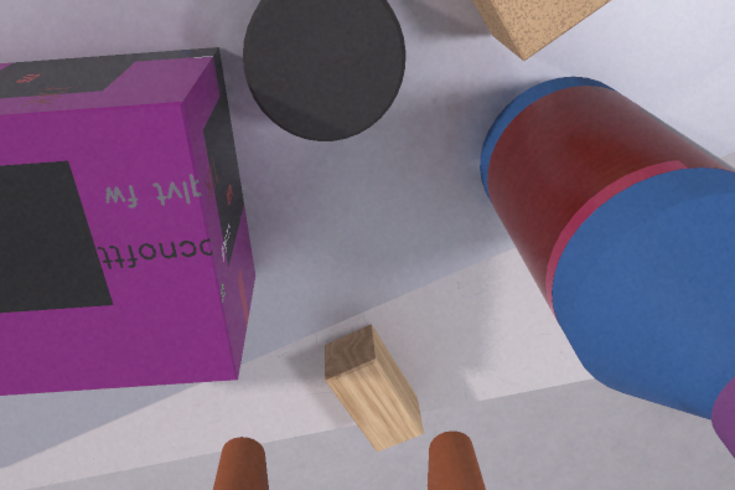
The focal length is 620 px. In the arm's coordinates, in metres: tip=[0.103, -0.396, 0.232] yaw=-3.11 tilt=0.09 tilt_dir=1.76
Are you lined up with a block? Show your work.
Block: at (372, 388)
Where the gripper would land: (331, 130)
Error right in the image ≈ 0.015 m
Error up in the image ≈ -0.118 m
Image right, in the arm's axes = (cos(yaw), sin(yaw)) = (cos(-3.11), sin(-3.11)) = (-1.000, -0.032)
Image up, in the arm's axes = (-sin(yaw), cos(yaw)) = (0.032, -1.000)
Move = error right × image right + error up × image up = 0.015 × (-1.000, -0.032) + (-0.118) × (0.032, -1.000) = (-0.019, 0.118) m
New position = tip + move = (0.103, -0.396) + (-0.019, 0.118) = (0.084, -0.278) m
Distance to move = √((-0.019)² + 0.118²) = 0.120 m
Lined up (within 0.02 m)? 0.120 ≥ 0.02, so no
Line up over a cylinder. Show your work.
Cylinder: at (324, 65)
Where the gripper would land: (331, 130)
Error right in the image ≈ -0.002 m
Error up in the image ≈ 0.034 m
Image right, in the arm's axes = (cos(yaw), sin(yaw)) = (cos(-3.11), sin(-3.11)) = (-1.000, -0.032)
Image up, in the arm's axes = (-sin(yaw), cos(yaw)) = (0.032, -1.000)
Move = error right × image right + error up × image up = -0.002 × (-1.000, -0.032) + 0.034 × (0.032, -1.000) = (0.003, -0.034) m
New position = tip + move = (0.103, -0.396) + (0.003, -0.034) = (0.106, -0.430) m
Distance to move = √(0.003² + (-0.034)²) = 0.034 m
Lined up to begin with (within 0.02 m)? 0.034 ≥ 0.02, so no
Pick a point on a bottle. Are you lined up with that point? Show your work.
Bottle: at (624, 241)
Where the gripper would land: (331, 130)
Error right in the image ≈ 0.073 m
Error up in the image ≈ 0.007 m (as if seen from straight overhead; perspective puts the point's pixel below the landing spot)
Image right, in the arm's axes = (cos(yaw), sin(yaw)) = (cos(-3.11), sin(-3.11)) = (-1.000, -0.032)
Image up, in the arm's axes = (-sin(yaw), cos(yaw)) = (0.032, -1.000)
Move = error right × image right + error up × image up = 0.073 × (-1.000, -0.032) + 0.007 × (0.032, -1.000) = (-0.073, -0.009) m
New position = tip + move = (0.103, -0.396) + (-0.073, -0.009) = (0.030, -0.405) m
Distance to move = √((-0.073)² + (-0.009)²) = 0.074 m
Lined up (within 0.02 m)? 0.074 ≥ 0.02, so no
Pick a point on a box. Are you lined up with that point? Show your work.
Box: at (91, 226)
Where the gripper would land: (331, 130)
Error right in the image ≈ -0.078 m
Error up in the image ≈ -0.004 m
Image right, in the arm's axes = (cos(yaw), sin(yaw)) = (cos(-3.11), sin(-3.11)) = (-1.000, -0.032)
Image up, in the arm's axes = (-sin(yaw), cos(yaw)) = (0.032, -1.000)
Move = error right × image right + error up × image up = -0.078 × (-1.000, -0.032) + (-0.004) × (0.032, -1.000) = (0.078, 0.006) m
New position = tip + move = (0.103, -0.396) + (0.078, 0.006) = (0.181, -0.390) m
Distance to move = √(0.078² + 0.006²) = 0.078 m
Lined up (within 0.02 m)? 0.078 ≥ 0.02, so no
